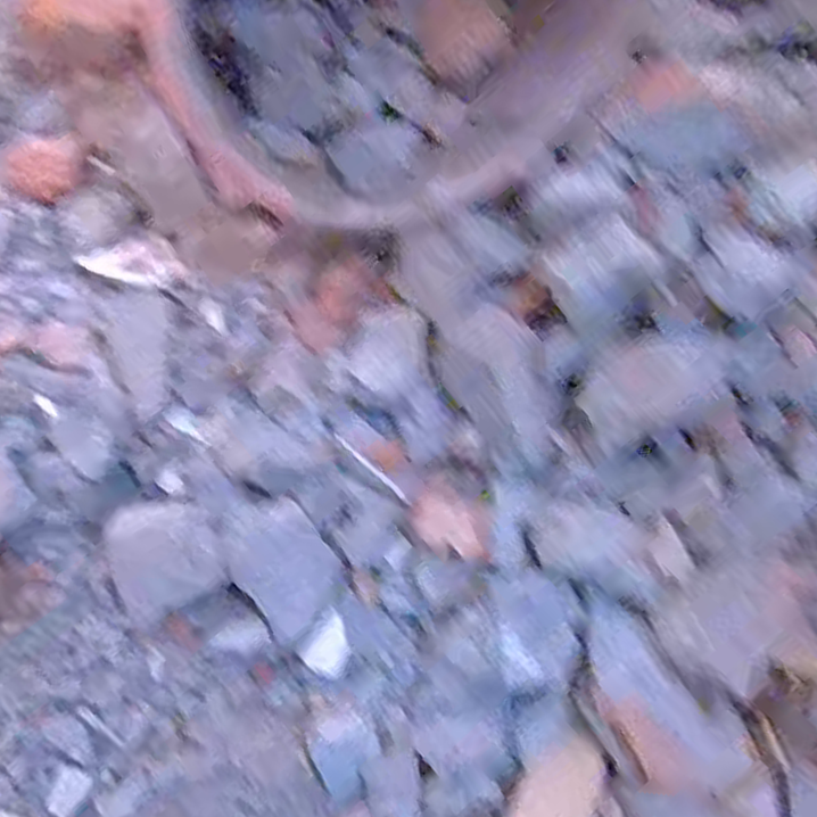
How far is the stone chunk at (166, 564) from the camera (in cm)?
48.9
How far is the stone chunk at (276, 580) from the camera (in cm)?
48.7
